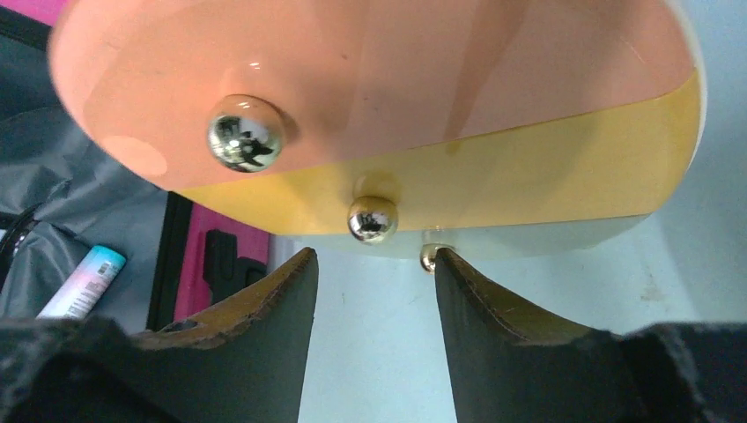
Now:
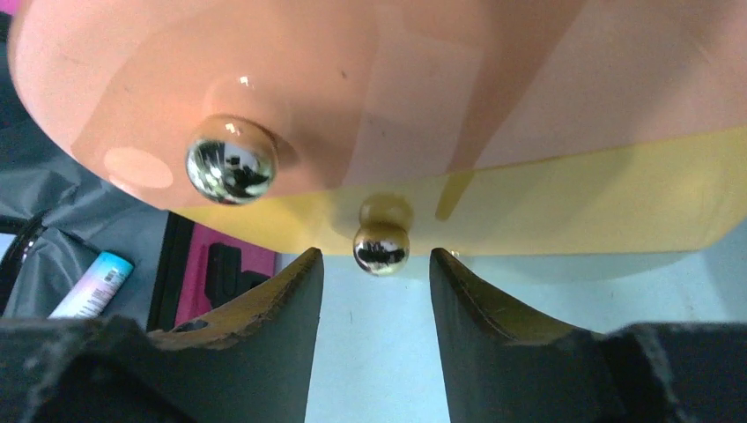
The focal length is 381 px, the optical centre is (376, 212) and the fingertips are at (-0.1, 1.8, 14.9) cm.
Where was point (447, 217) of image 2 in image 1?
[432, 189]
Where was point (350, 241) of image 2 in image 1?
[344, 216]
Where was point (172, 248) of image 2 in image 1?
[171, 233]
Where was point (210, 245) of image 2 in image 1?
[206, 231]
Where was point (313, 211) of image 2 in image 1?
[310, 188]
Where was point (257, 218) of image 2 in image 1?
[257, 196]
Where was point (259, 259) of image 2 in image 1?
[254, 245]
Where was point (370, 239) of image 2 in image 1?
[363, 211]
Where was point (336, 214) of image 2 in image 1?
[331, 190]
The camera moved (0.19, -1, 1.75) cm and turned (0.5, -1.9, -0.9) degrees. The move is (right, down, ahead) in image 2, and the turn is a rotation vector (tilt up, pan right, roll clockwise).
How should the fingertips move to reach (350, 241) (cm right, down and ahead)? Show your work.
Same point in image 1: (344, 216)
Lens distortion: small
With the camera's turn undone = (344, 216) rotated by (-0.5, 1.9, 0.9) degrees = (357, 219)
Parallax in y = 219 - 241 = -22 px
Pixels from centre = 219 - 212 = 7 px
Depth = (focal length * move down - pixels from centre * move ahead) / parallax = (381 * (-1) - 7 * 1.75) / (-22) = (-381 - 12.25) / (-22) = -393.25 / (-22) = 17.9 cm
Right of the camera = (x - centre x) * depth / focal length = (350 - 376) * 17.9 / 381 = -1.2 cm
Down from the camera = (y - centre y) * depth / focal length = (241 - 212) * 17.9 / 381 = 1.4 cm
From the fingertips = (right, down, depth) - fingertips = (-1.2, 1.4, 17.9) - (-0.1, 1.8, 14.9) = (-1.1, -0.4, 3.0) cm
Would closing now pinch that exact spot? no
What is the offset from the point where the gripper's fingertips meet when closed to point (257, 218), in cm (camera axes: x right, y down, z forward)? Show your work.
Same point in image 1: (257, 196)
Lens distortion: small
With the camera's turn undone = (257, 196) rotated by (-0.5, 1.9, 0.9) degrees = (271, 198)
Parallax in y = 198 - 218 = -20 px
Pixels from centre = 198 - 212 = -14 px
Depth = (focal length * move down - pixels from centre * move ahead) / parallax = (381 * (-1) - (-14) * 1.75) / (-20) = (-381 - (-24.5)) / (-20) = -356.5 / (-20) = 17.8 cm
Right of the camera = (x - centre x) * depth / focal length = (257 - 376) * 17.8 / 381 = -5.6 cm
Down from the camera = (y - centre y) * depth / focal length = (218 - 212) * 17.8 / 381 = 0.3 cm
From the fingertips = (right, down, depth) - fingertips = (-5.6, 0.3, 17.8) - (-0.1, 1.8, 14.9) = (-5.5, -1.5, 2.9) cm
Would closing now pinch that exact spot? no
